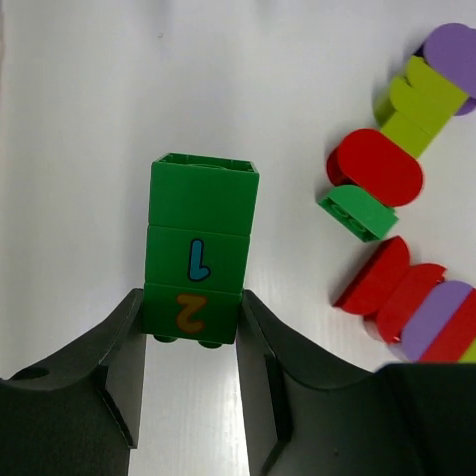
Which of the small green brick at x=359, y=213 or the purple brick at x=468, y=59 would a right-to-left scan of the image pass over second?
The small green brick.
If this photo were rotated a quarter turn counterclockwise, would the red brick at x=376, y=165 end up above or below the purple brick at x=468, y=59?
Below.
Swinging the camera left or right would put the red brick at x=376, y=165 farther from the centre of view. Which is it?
Left.
